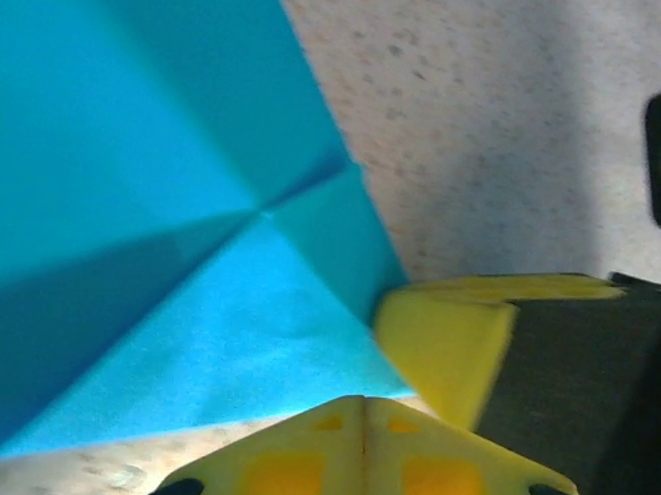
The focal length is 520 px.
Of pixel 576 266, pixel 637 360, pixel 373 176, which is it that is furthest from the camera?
pixel 576 266

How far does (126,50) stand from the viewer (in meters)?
0.099

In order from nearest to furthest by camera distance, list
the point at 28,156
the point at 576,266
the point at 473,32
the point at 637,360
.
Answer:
the point at 28,156
the point at 637,360
the point at 473,32
the point at 576,266

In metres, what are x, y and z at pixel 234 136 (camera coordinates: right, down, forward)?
(-0.021, -0.024, 0.115)

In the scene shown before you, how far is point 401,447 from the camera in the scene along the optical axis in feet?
0.238

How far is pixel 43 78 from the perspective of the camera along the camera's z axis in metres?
0.090

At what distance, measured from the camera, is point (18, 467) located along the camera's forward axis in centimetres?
9.2

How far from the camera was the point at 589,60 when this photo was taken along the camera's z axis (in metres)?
0.239

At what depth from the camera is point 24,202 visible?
89mm

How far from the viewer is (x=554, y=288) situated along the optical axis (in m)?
0.137

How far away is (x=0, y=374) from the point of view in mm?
88

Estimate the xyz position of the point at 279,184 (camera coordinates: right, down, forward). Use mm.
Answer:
(-12, -15, 124)

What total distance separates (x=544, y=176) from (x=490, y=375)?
0.124m

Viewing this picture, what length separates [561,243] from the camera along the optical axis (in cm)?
22.9

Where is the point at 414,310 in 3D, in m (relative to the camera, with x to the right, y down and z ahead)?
(0.022, 0.016, 0.136)

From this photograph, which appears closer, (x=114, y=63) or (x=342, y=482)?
(x=342, y=482)

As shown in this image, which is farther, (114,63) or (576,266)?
(576,266)

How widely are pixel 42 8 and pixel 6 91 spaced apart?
1.6 centimetres

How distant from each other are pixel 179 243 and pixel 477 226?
0.366ft

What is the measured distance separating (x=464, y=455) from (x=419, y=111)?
0.112m

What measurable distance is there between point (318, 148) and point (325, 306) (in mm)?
40

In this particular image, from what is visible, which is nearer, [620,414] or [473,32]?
[620,414]

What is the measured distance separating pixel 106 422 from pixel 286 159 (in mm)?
67
